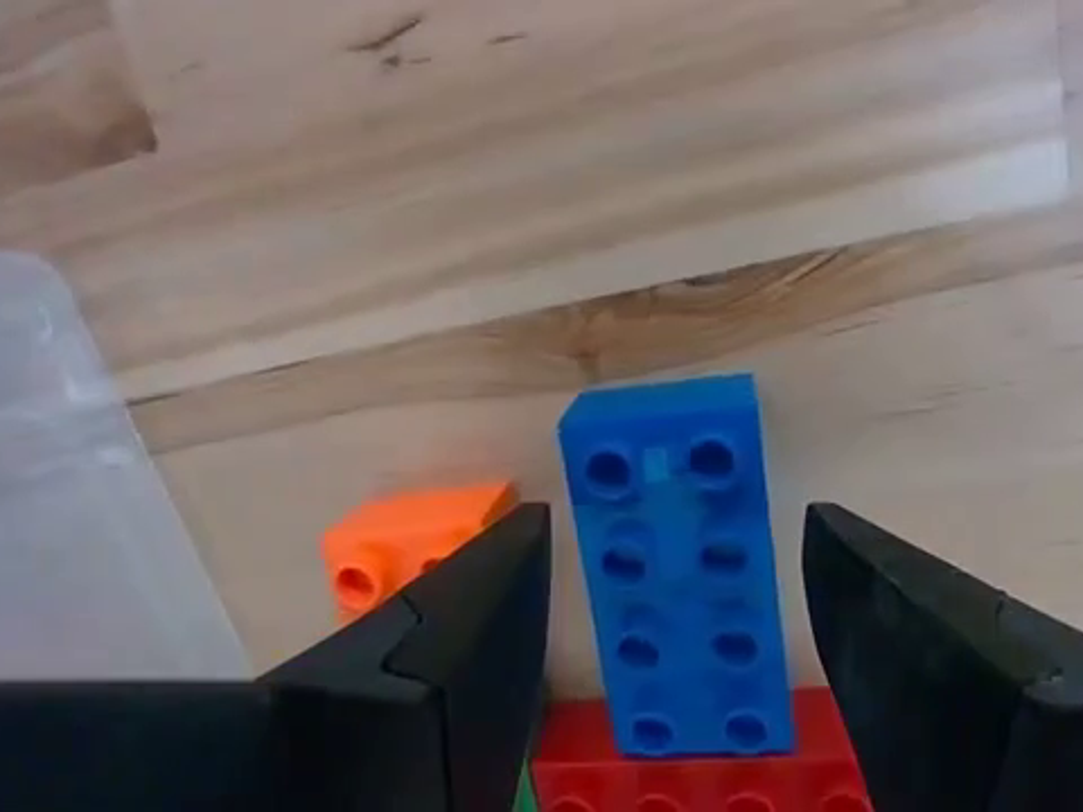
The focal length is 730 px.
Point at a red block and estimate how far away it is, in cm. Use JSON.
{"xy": [592, 779], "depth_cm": 13.8}
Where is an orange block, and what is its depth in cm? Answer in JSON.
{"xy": [404, 531], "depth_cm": 13.1}
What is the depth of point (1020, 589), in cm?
13.5
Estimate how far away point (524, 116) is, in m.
0.125
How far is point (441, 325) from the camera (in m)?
0.138
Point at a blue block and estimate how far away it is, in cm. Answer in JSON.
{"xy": [662, 438], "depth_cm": 11.4}
